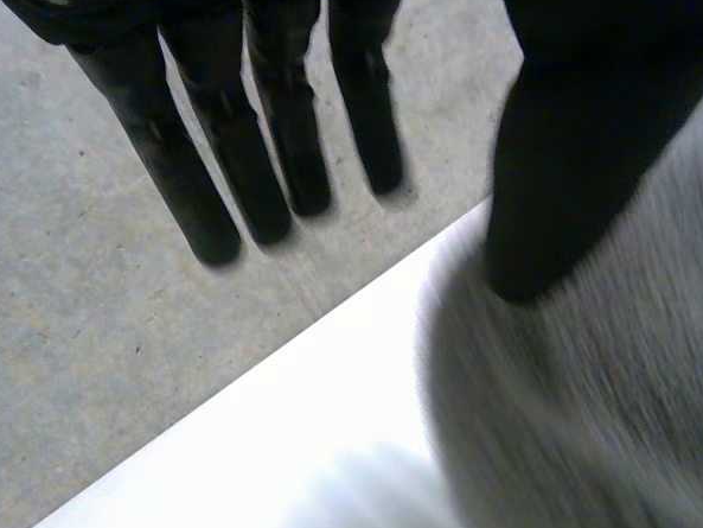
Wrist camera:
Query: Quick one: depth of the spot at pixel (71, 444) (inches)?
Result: 20.2 in
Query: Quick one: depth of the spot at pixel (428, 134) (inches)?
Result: 27.6 in
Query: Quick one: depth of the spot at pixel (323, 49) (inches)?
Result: 24.7 in
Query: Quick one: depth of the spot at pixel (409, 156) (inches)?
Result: 27.1 in
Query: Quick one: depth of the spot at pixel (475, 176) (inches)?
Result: 29.0 in
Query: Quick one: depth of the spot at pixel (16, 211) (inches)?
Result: 19.3 in
